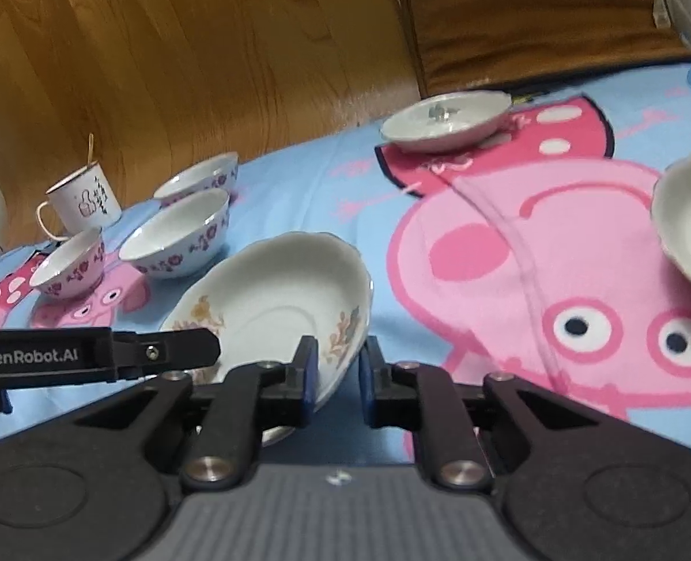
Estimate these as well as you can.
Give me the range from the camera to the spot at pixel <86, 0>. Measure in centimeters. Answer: Close to 42.8 cm.
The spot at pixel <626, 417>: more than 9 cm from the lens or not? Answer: Yes.
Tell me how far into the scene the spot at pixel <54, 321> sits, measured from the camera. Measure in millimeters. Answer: I'd estimate 325 mm.
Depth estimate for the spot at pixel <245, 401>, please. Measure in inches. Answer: About 3.2 in from the camera.
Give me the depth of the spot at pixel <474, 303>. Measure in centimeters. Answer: I'd say 18.8 cm.
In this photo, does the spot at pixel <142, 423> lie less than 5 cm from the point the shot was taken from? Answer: No.
